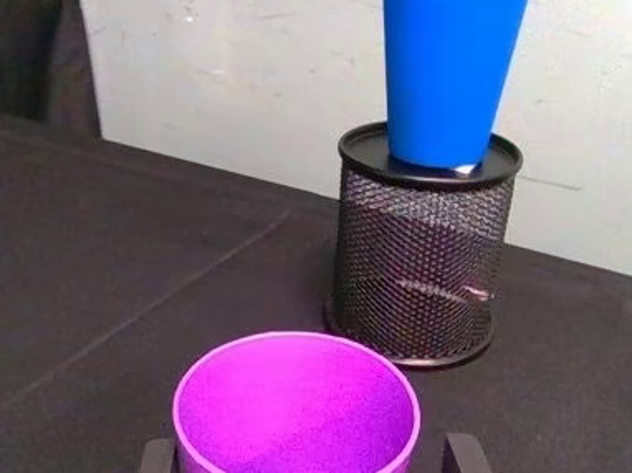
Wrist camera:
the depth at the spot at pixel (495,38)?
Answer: Approximately 26.7 cm.
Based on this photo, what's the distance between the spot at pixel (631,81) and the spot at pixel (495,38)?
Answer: About 42.1 cm, straight-line.
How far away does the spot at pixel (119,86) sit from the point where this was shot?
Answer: 99.9 cm or so.
